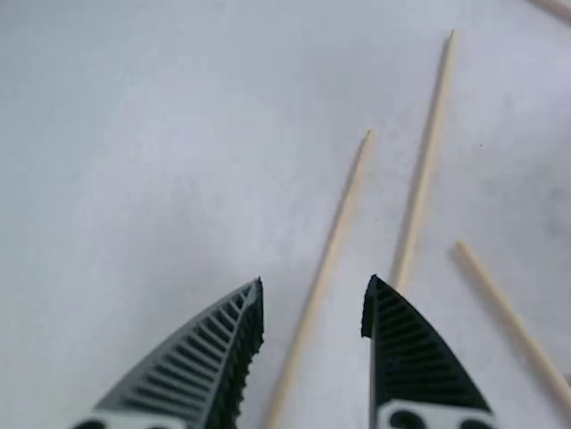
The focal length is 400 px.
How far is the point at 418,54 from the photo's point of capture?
24.3 centimetres

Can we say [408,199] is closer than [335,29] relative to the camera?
Yes

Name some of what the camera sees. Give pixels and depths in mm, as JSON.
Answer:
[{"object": "loose chopstick", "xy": [335, 232], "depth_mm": 204}]

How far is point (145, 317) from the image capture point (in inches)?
8.26

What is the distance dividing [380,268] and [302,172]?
71 millimetres

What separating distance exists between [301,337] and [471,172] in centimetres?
11.5

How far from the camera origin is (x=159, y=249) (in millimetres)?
227

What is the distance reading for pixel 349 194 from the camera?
0.21m

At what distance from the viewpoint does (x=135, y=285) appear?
22.1 centimetres

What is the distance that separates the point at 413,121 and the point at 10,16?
1.411ft

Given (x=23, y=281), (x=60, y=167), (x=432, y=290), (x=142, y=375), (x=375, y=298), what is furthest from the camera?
(x=60, y=167)

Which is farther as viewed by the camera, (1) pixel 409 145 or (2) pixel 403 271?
(1) pixel 409 145

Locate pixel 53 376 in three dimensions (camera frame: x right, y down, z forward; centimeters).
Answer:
(-12.0, 8.3, 20.8)

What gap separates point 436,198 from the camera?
198 millimetres

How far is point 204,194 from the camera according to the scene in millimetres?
237

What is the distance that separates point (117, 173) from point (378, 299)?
8.16 inches

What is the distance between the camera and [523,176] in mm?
191

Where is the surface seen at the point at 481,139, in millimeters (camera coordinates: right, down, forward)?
(99, -38, 206)
